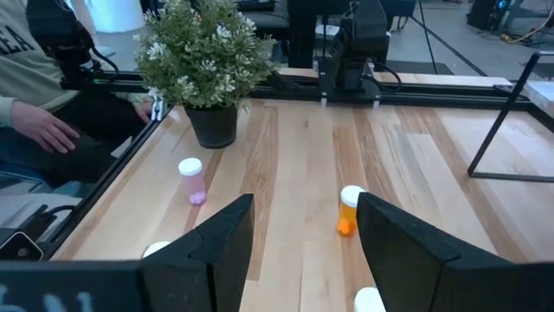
Operator: which direction does the orange bottle need to be dragged to reach the white cap near (x=191, y=165), right or left?
Robot: Left.
Operator: For moving the orange bottle to the white cap near (x=191, y=165), state the direction in the image: up or down.
Robot: Up.
